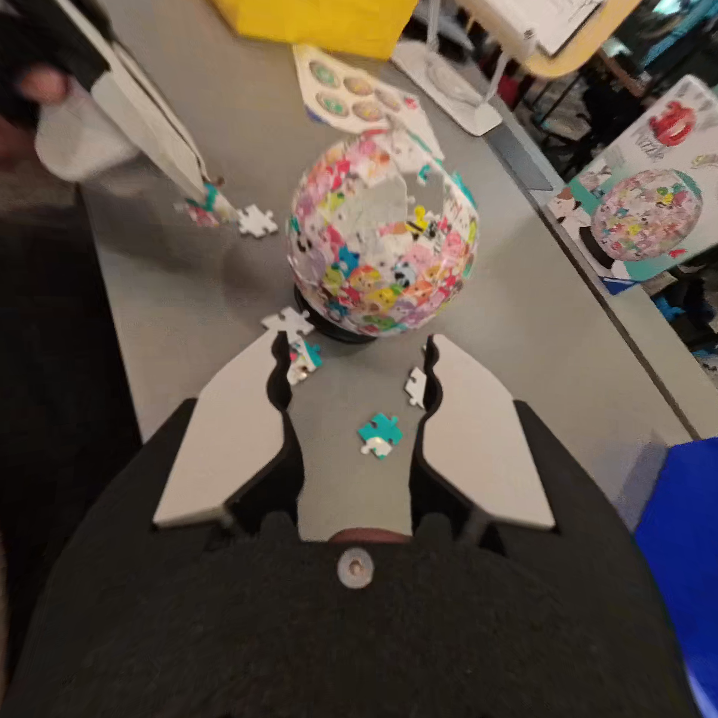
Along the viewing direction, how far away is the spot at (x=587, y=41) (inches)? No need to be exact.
15 inches
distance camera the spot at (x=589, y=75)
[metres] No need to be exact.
1.77 metres
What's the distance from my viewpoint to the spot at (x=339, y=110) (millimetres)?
387 millimetres
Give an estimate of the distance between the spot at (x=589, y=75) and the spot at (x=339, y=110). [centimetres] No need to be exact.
238 centimetres
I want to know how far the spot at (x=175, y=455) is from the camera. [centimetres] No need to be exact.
7 centimetres
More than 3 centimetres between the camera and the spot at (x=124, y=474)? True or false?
true
